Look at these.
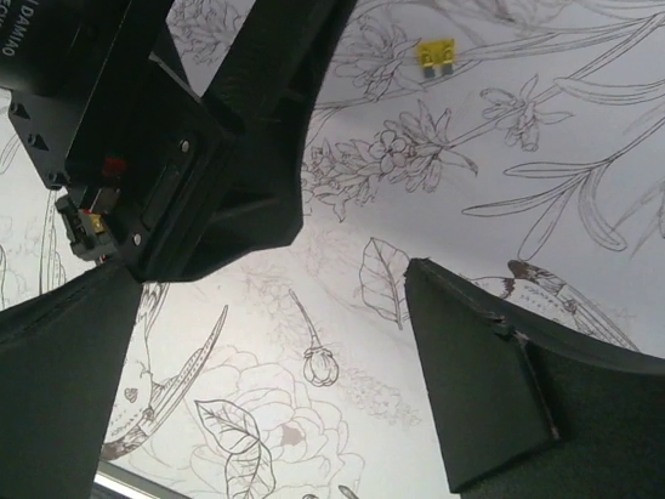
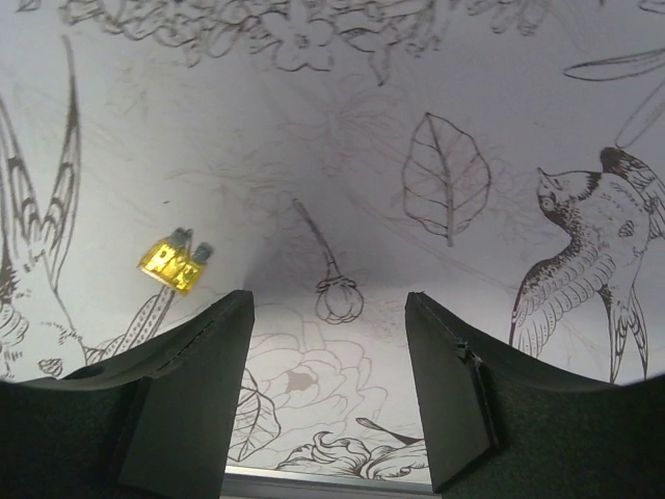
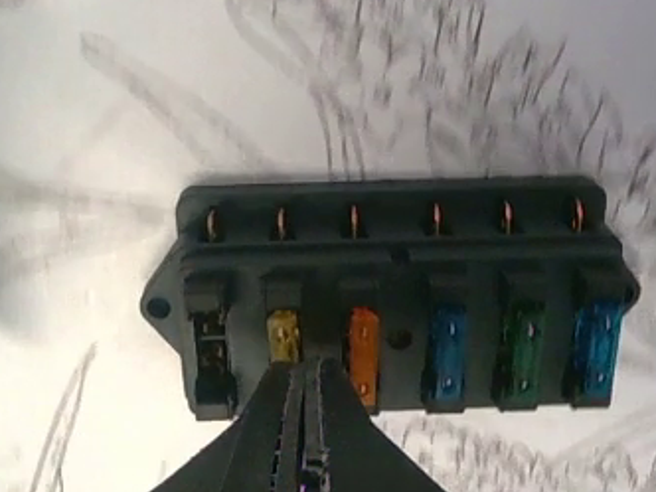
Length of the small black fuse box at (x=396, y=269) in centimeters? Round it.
10
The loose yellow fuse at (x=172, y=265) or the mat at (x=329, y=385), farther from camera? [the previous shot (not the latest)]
mat
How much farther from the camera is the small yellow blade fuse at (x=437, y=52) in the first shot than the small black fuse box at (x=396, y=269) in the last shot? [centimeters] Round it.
10
